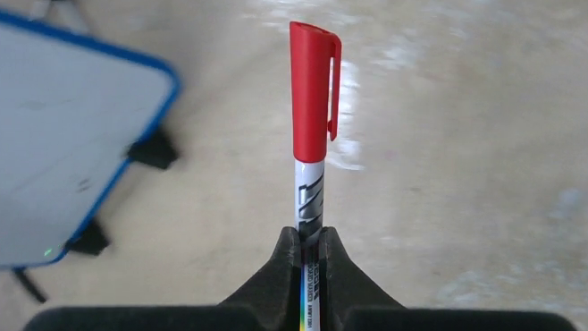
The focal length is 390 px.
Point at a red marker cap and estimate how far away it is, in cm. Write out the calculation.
Pixel: (315, 44)
Edges: (315, 27), (315, 162)
Span in the image = 162 − 27 = 135 px
Physical span ≈ 4.0 cm
Distance from the camera = focal length × physical span ÷ span in the image = 390 × 4.0 ÷ 135 = 11.6 cm
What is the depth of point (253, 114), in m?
0.237
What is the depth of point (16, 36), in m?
0.170
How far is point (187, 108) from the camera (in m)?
0.264
